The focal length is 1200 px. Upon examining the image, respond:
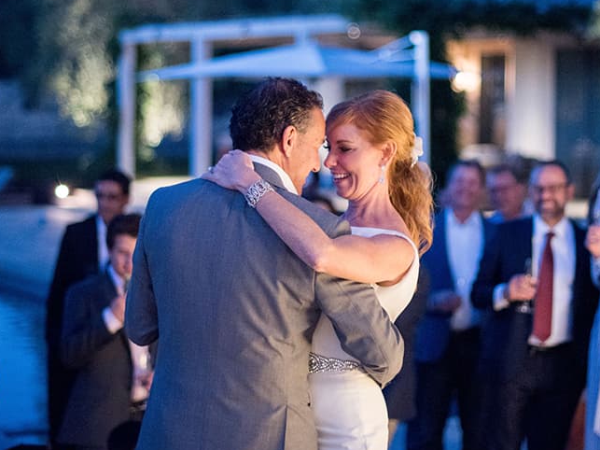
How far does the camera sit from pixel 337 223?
9.01 ft

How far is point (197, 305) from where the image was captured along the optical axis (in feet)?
9.10

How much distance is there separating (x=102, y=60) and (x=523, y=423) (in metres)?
24.0

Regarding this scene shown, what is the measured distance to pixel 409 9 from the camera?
51.2 ft

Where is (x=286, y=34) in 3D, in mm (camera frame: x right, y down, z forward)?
(-228, -3088, 19349)

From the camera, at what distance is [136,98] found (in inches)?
859

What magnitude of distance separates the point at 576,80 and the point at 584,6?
6.41ft

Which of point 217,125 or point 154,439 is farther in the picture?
point 217,125

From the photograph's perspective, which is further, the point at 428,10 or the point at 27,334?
the point at 428,10

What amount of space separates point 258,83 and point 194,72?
1136 centimetres

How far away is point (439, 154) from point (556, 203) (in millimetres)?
11151

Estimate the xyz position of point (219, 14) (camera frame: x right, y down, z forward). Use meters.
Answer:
(-2.12, -5.56, 31.59)

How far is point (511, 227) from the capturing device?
15.7 feet

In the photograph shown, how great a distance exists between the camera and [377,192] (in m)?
3.10

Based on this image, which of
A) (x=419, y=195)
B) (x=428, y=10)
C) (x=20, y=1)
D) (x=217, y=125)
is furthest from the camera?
(x=20, y=1)

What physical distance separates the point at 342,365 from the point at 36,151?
30.4 m

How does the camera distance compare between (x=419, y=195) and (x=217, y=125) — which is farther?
(x=217, y=125)

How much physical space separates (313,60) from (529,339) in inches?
311

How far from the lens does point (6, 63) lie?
1540 inches

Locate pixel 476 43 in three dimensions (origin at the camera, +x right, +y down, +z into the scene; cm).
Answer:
(270, -278, 1821)

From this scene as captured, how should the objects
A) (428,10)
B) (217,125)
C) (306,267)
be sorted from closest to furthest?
(306,267)
(428,10)
(217,125)

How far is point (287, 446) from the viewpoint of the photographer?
110 inches

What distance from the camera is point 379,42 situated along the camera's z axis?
19626 mm
